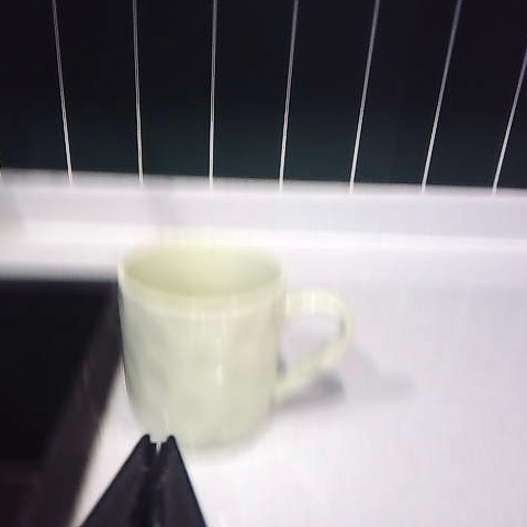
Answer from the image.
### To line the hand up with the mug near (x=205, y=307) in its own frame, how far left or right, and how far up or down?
You'd move 0.2 in to the right and 2.4 in down.

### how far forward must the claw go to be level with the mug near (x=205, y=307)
Something like 5.0 in.

